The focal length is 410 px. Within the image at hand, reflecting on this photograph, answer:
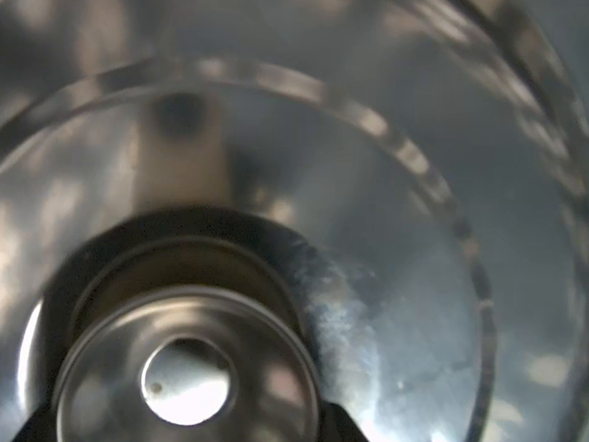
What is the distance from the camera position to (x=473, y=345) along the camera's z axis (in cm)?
14.0

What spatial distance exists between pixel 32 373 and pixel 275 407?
6.3 centimetres

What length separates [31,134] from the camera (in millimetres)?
89

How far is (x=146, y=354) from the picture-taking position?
0.279 feet

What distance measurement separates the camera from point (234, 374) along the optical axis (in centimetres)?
9.2

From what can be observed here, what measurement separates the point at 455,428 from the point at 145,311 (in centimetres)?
10.2

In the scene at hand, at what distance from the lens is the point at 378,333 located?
12.8cm

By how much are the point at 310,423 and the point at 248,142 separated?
6.2cm

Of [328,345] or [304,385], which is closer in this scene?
[304,385]

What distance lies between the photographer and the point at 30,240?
9.3cm

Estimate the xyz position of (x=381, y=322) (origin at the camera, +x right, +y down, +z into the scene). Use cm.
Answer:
(2.2, 2.6, 12.8)

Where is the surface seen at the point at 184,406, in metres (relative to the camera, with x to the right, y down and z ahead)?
(-0.025, 0.038, 0.090)

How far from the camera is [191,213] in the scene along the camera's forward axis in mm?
104

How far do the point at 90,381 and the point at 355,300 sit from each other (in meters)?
0.07

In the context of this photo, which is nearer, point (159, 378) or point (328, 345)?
point (159, 378)

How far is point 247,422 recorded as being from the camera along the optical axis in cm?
9.4

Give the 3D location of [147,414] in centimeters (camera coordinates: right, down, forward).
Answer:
(-3.2, 3.9, 8.8)

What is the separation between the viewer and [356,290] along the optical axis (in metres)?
0.12

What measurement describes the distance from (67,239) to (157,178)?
2.8 cm
